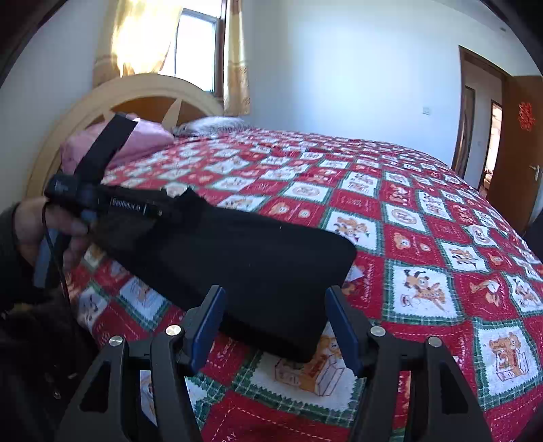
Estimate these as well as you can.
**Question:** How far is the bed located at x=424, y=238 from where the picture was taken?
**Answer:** 265 mm

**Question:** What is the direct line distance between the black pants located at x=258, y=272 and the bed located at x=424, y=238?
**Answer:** 261 mm

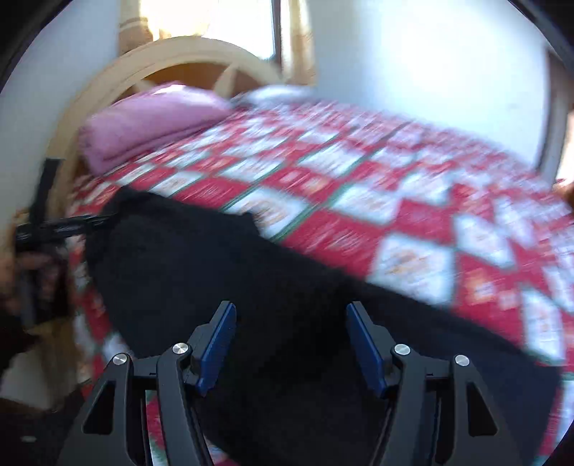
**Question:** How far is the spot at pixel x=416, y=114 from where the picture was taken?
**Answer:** 1604 mm

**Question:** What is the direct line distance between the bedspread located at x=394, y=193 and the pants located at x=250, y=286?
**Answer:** 256 mm

